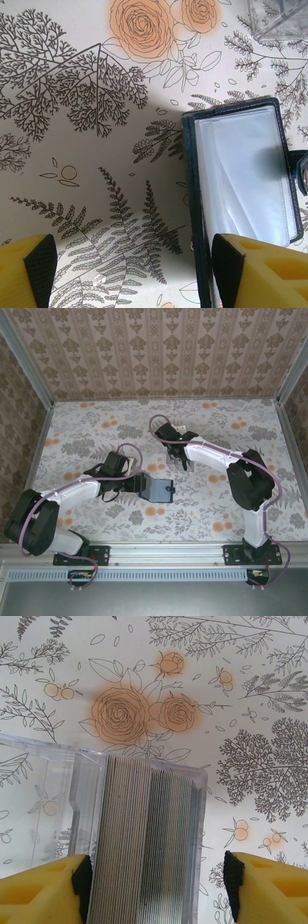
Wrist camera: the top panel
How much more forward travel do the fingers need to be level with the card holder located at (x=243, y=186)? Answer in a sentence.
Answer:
The fingertips would draw level with the card holder located at (x=243, y=186) after a forward move of 6.1 cm.
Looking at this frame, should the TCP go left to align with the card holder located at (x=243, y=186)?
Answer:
no
